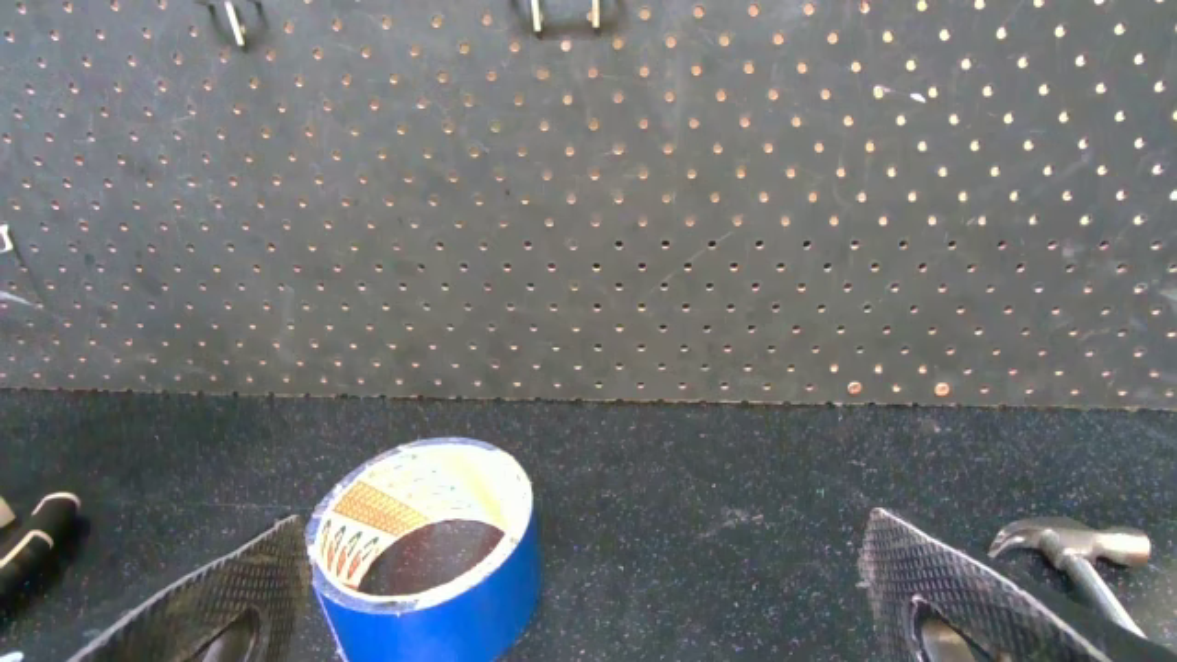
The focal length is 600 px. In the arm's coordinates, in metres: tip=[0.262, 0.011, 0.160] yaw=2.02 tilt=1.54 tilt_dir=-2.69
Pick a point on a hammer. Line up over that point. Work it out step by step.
Hammer: at (1065, 545)
Going straight down, the gripper lands: below the image
Offset right in the image ≈ 0.203 m
Offset up in the image ≈ 0.115 m
Image right, in the arm's axes = (cos(yaw), sin(yaw)) = (cos(2.02), sin(2.02)) = (-0.434, 0.901)
Image up, in the arm's axes = (-sin(yaw), cos(yaw)) = (-0.901, -0.434)
Move = offset right × image right + offset up × image up = 0.203 × (-0.434, 0.901) + 0.115 × (-0.901, -0.434) = (-0.192, 0.133) m
Target = tip + move = (0.262, 0.011) + (-0.192, 0.133) = (0.070, 0.144) m
Length of the move = √((-0.192)² + 0.133²) = 0.234 m
Already lined up (within 0.02 m)? 0.234 ≥ 0.02, so no
